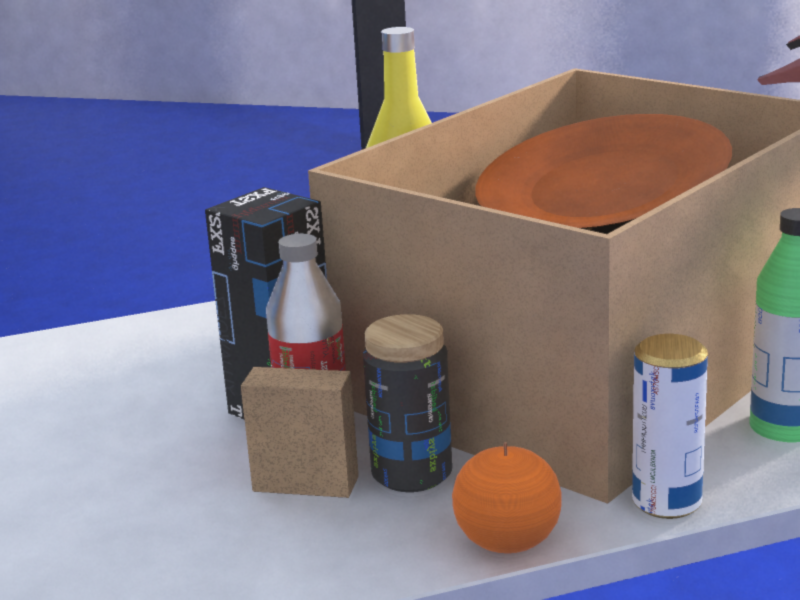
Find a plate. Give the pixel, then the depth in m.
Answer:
(604, 169), 1.294 m

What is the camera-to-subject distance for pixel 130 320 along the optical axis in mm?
1455

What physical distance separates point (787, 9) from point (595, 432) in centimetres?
342.5

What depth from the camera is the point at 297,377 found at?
1.09 metres

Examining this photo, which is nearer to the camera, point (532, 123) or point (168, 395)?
point (168, 395)

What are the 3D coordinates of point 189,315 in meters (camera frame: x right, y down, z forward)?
(-0.222, 0.016, 1.459)

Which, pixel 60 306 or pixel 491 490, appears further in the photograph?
pixel 60 306

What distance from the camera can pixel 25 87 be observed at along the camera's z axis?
5.16m

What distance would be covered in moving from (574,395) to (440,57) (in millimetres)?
3640

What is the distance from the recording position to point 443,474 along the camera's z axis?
3.633 feet

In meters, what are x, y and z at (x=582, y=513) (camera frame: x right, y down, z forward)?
(0.140, 0.164, 1.065)

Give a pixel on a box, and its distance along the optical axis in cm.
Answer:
(300, 431), 108.8 cm

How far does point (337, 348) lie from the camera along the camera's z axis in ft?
3.70

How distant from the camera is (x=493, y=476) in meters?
0.99

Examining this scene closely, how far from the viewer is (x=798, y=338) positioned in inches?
43.71

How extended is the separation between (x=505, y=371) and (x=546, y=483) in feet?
0.43

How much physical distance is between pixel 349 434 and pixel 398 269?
0.473ft

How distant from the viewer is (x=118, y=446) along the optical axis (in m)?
1.20
